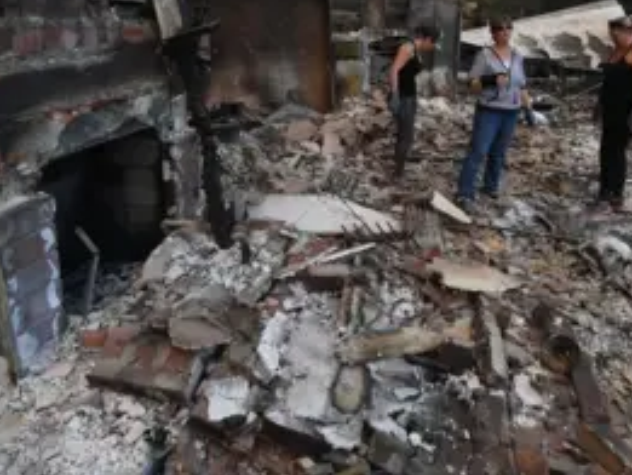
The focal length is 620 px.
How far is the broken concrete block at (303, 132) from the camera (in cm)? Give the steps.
Edge pixels: (284, 132), (318, 128)
Physical size ≈ 37.7 cm
Size in the image = √((318 − 284)² + (132 − 128)²) = 34 px
Depth = focal length × physical size / size in the image = 620 × 37.7 / 34 = 687.5 cm
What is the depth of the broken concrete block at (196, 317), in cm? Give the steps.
Edge pixels: (166, 329), (231, 329)
Physical size ≈ 26.9 cm
Size in the image = 231 − 166 = 65 px
Depth = focal length × physical size / size in the image = 620 × 26.9 / 65 = 256.6 cm
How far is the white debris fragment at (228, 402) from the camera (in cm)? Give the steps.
Edge pixels: (203, 395), (253, 395)
Physical size ≈ 18.1 cm
Size in the image = 253 − 203 = 50 px
Depth = focal length × physical size / size in the image = 620 × 18.1 / 50 = 224.4 cm
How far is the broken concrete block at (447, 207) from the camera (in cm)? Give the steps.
Edge pixels: (431, 193), (471, 223)
Physical size ≈ 37.6 cm
Size in the image = √((471 − 431)² + (223 − 193)²) = 50 px
Depth = focal length × physical size / size in the image = 620 × 37.6 / 50 = 466.2 cm
